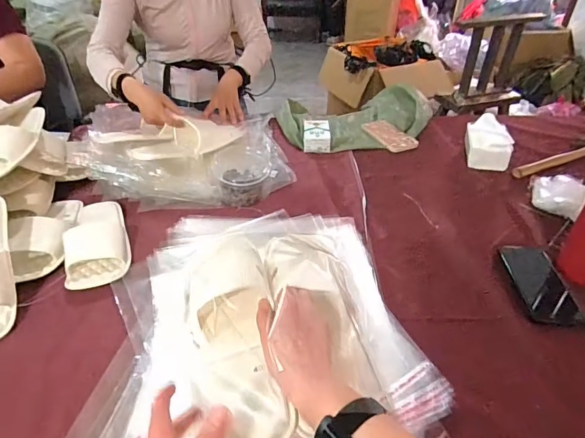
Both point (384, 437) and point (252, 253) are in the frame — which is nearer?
point (384, 437)

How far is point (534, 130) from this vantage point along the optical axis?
4.245 feet

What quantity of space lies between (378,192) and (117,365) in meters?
0.605

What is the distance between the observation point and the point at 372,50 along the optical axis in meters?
2.371

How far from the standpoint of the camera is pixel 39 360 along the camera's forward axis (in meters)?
0.541

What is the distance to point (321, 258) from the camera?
0.548 m

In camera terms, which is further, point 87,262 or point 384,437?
point 87,262

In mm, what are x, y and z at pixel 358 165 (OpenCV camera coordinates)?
(164, -134, 997)

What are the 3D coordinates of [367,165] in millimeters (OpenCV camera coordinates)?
(185, -133, 999)

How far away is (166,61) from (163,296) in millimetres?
955

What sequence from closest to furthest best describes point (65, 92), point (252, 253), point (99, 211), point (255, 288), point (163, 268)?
1. point (255, 288)
2. point (252, 253)
3. point (163, 268)
4. point (99, 211)
5. point (65, 92)

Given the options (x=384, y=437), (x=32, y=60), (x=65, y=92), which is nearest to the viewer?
(x=384, y=437)

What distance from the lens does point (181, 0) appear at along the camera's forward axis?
1.173 metres

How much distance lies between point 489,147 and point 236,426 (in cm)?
87.8

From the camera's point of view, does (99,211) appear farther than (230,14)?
No

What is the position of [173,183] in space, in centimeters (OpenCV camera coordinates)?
(-24.9, -7.3, 84.0)

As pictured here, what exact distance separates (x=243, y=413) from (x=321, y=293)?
0.507 feet

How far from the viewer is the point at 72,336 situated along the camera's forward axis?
56.9cm

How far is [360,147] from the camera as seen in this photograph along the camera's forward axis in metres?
1.073

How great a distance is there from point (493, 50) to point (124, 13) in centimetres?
157.4

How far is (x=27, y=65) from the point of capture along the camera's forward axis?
1171 millimetres

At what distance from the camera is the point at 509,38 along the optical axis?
1778mm

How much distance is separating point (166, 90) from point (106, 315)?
0.946 m
